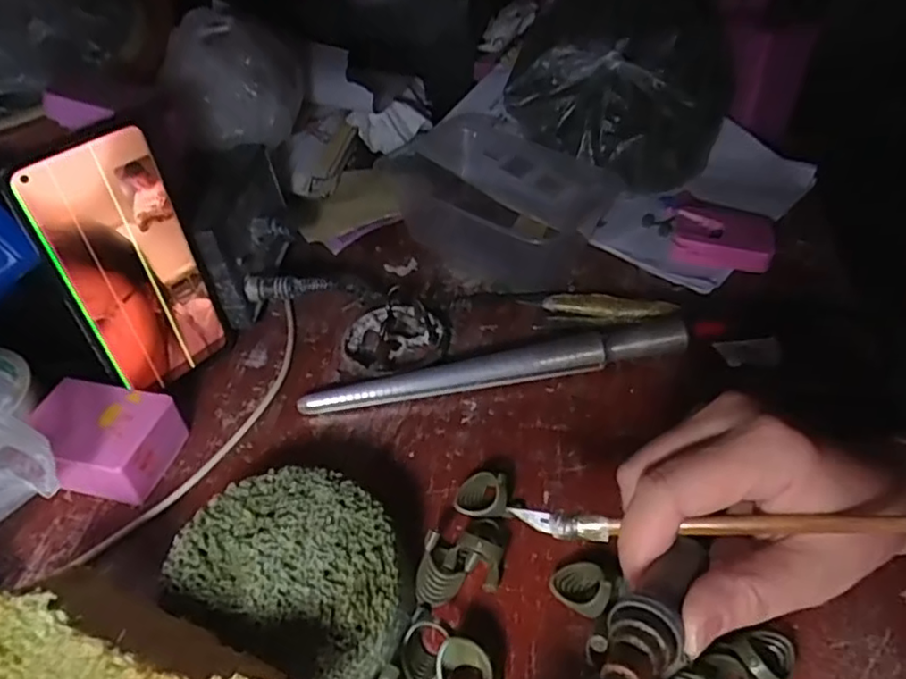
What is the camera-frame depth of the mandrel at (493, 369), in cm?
39.7
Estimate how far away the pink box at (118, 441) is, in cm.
35.1
